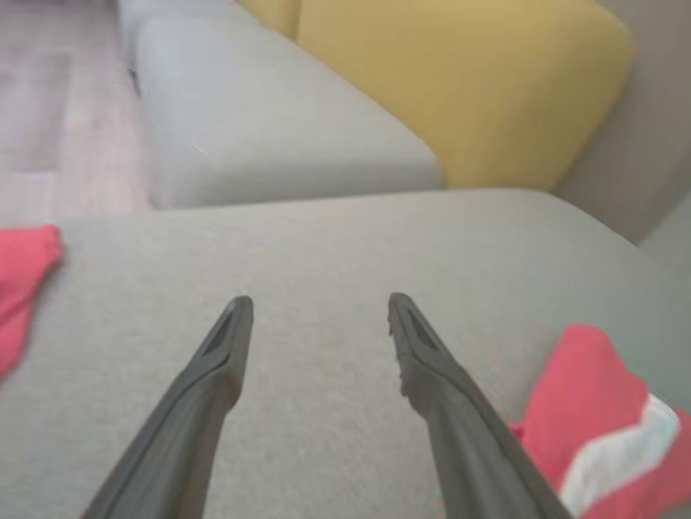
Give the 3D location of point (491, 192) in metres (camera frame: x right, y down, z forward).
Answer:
(0.269, -0.123, 0.676)

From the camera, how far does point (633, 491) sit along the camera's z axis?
0.226 metres

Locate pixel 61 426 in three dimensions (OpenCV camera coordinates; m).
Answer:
(-0.171, 0.101, 0.191)

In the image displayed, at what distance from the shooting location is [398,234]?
0.442 meters

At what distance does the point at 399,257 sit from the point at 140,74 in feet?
3.654

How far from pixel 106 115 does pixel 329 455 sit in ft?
5.147

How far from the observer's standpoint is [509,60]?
72.4cm

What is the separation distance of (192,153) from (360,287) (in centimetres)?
42.2

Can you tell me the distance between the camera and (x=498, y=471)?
57 mm

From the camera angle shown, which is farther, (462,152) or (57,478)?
(462,152)

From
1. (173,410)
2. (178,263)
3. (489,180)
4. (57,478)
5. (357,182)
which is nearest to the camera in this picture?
(173,410)

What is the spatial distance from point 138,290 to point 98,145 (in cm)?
114.6

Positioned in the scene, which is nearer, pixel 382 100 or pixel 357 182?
pixel 357 182

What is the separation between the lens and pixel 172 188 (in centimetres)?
62.9

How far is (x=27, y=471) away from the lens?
0.170m

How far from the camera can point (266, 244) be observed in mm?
368

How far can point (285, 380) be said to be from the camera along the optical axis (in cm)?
25.0

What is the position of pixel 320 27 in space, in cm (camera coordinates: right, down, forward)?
(-9.2, -84.9, 130.3)

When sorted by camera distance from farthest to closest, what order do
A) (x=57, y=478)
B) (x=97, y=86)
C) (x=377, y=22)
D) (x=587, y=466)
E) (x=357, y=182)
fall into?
(x=97, y=86) > (x=377, y=22) > (x=357, y=182) > (x=587, y=466) > (x=57, y=478)

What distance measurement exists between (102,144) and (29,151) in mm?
212

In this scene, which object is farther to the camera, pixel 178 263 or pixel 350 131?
pixel 350 131

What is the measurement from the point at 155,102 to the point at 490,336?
86.3cm

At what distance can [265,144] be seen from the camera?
0.620 metres
